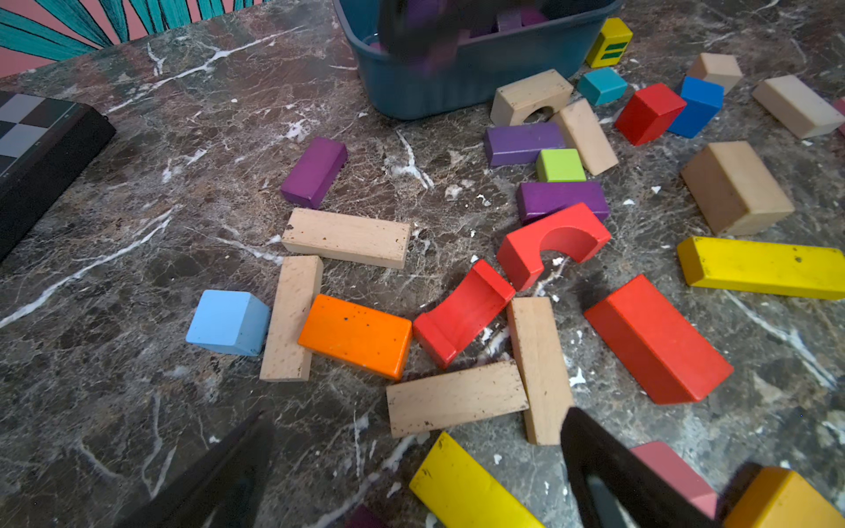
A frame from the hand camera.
The breadth of the purple bar located at <306, 184> is about 3.3 cm.
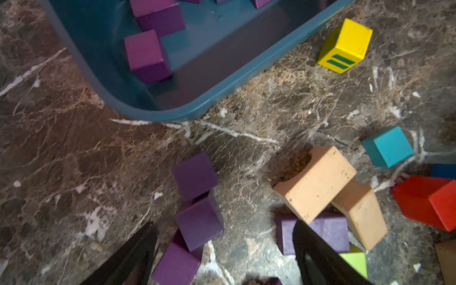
The breadth of the purple cube located at <193, 173> is about 3.1 cm.
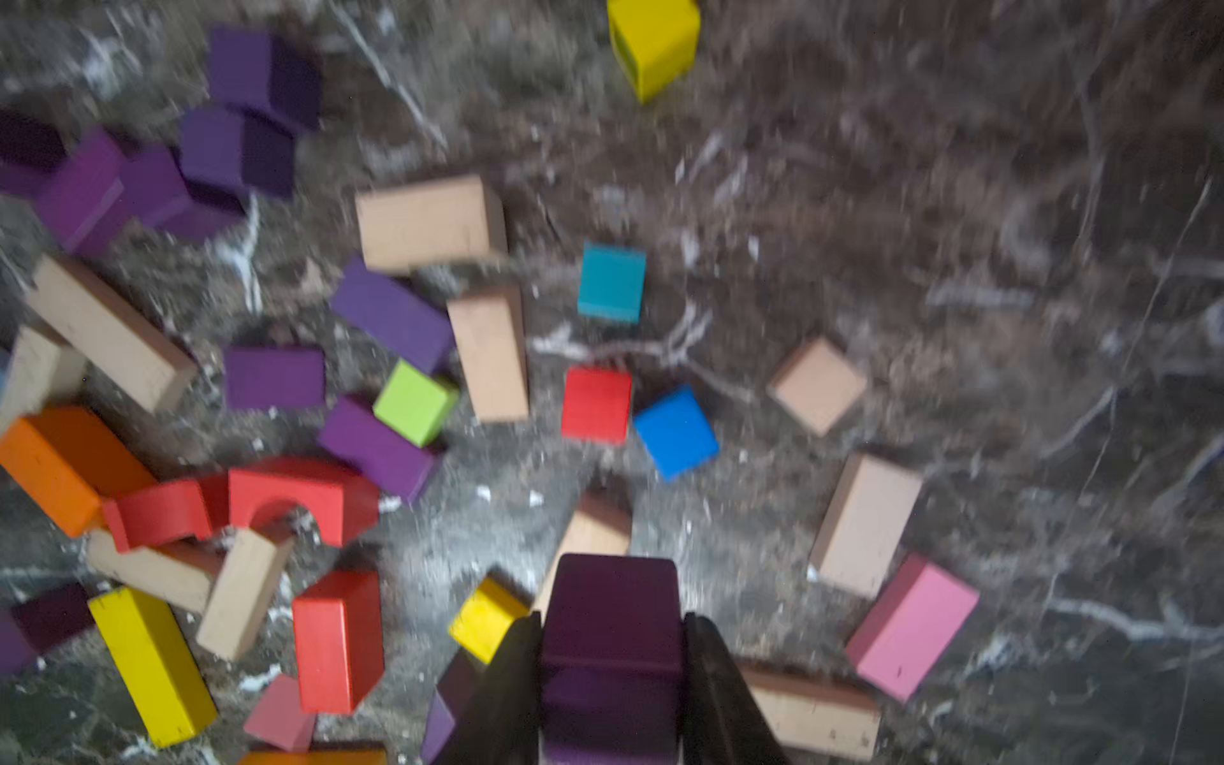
The breadth of the dark purple brick located at <380, 306> is about 2.9 cm.
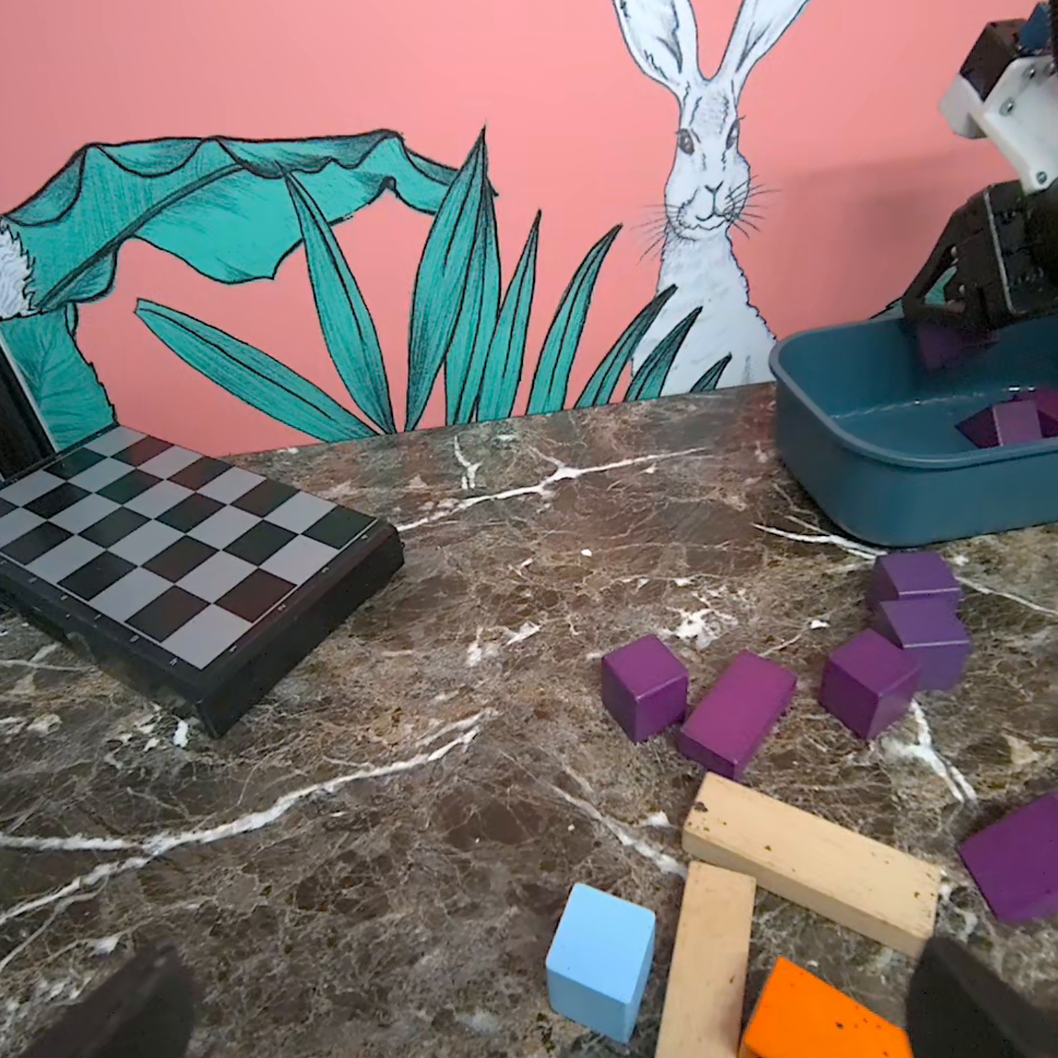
The breadth of the light blue cube located at <610, 928> is about 3.2 cm.
